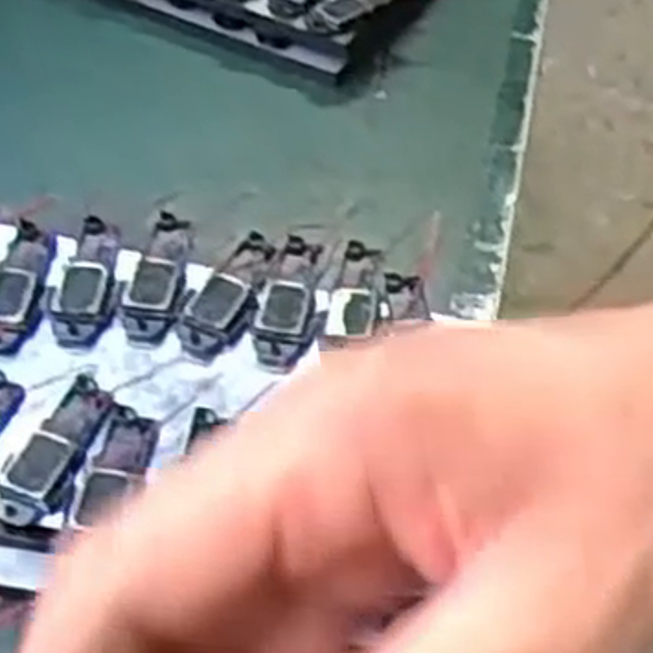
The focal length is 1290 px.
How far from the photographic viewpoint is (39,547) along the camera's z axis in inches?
12.67

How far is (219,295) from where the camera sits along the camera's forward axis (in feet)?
1.133

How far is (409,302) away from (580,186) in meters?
1.104

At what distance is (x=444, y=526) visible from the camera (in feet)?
0.622

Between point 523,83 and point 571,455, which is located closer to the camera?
point 571,455

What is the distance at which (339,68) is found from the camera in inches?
17.42

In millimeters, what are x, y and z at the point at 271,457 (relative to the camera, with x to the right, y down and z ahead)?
(-7, 18, 183)

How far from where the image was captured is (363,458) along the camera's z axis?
18.3 cm

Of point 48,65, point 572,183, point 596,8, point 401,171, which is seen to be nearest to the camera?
point 401,171

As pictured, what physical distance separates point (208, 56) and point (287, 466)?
29.5cm

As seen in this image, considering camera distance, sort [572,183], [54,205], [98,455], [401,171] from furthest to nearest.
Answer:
1. [572,183]
2. [401,171]
3. [54,205]
4. [98,455]

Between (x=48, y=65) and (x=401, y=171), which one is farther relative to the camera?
(x=48, y=65)

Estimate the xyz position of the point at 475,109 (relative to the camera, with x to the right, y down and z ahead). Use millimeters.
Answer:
(51, -75, 440)

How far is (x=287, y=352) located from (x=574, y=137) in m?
1.186

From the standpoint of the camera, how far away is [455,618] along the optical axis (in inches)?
7.24

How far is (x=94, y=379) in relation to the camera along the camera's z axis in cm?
33.3

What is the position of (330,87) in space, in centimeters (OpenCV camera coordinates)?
(0.1, -8.2, 44.3)

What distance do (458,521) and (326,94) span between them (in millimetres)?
275

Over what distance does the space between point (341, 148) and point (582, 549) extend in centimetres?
26.3

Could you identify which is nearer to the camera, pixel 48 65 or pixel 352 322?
pixel 352 322

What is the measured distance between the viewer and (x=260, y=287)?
34.7 cm

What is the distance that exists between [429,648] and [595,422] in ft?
0.129

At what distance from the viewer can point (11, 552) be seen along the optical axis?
1.062 feet
